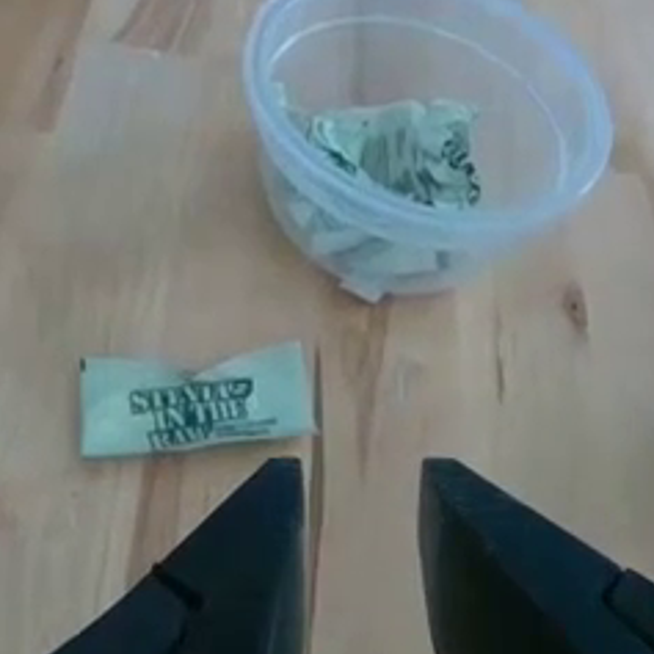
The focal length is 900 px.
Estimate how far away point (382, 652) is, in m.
0.22
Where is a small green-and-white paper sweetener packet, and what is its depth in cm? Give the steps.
Location: (155, 409)
Edges: (83, 408), (309, 391)
Size in the image = sqrt((309 - 83)**2 + (408 - 391)**2) = 227 px
True size ~ 6.0 cm
Depth = focal length * true size / size in the image = 900 * 6.0 / 227 = 23.8 cm
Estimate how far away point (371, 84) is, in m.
0.30
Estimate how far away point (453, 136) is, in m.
0.27
